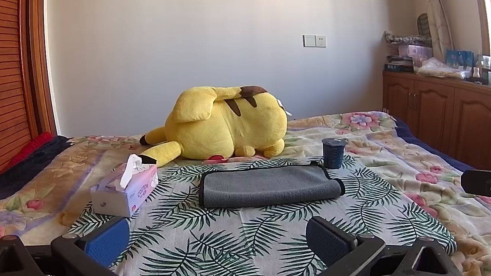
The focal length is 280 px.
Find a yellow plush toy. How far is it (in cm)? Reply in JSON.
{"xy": [209, 121], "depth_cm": 79.1}
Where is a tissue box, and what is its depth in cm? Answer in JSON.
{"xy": [111, 201], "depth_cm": 47.9}
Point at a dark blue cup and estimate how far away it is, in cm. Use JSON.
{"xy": [332, 145], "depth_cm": 63.4}
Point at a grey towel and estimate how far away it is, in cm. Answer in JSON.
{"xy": [250, 188], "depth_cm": 55.8}
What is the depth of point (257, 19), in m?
1.628
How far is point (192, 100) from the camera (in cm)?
78.0
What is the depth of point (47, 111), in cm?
163.7
